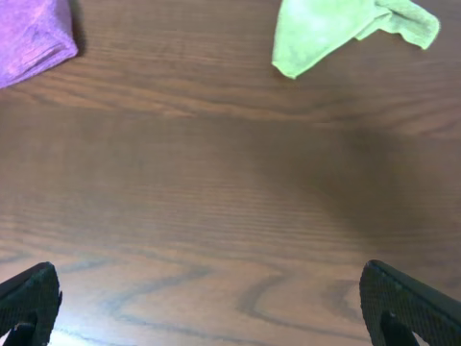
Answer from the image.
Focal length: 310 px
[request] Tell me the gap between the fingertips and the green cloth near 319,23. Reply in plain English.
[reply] 42.4 cm away.
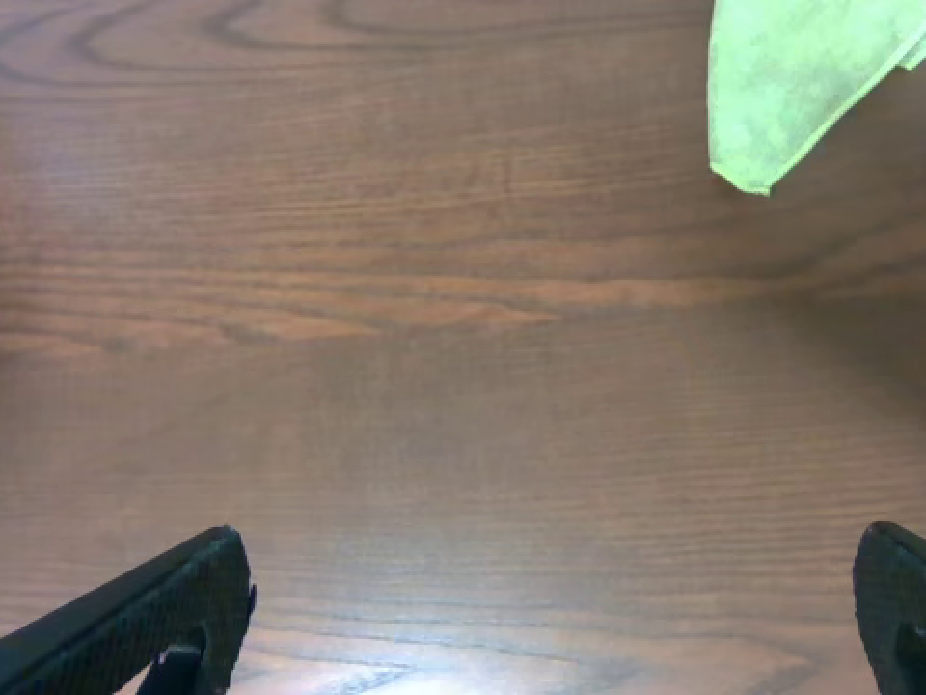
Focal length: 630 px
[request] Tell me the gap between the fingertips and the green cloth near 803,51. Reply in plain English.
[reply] 36.8 cm away.
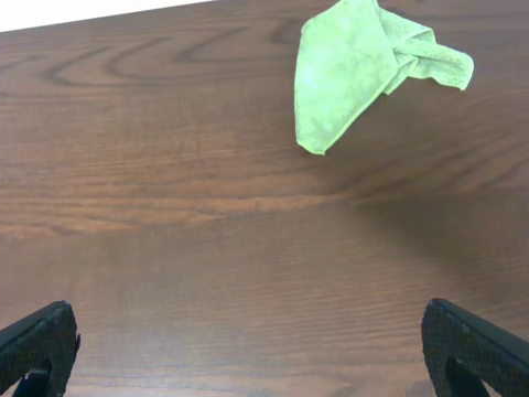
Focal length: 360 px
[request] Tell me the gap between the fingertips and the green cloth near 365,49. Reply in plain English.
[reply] 42.0 cm away.
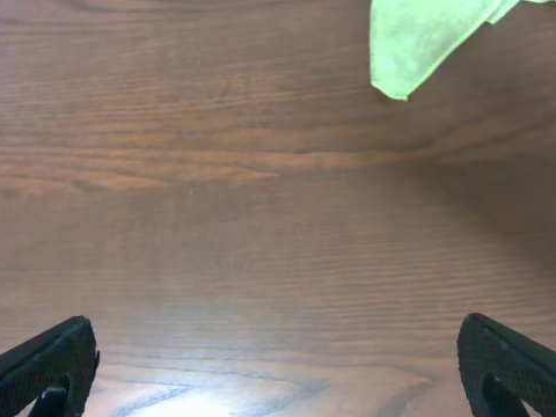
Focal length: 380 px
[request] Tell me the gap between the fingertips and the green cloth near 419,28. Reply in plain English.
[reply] 35.8 cm away.
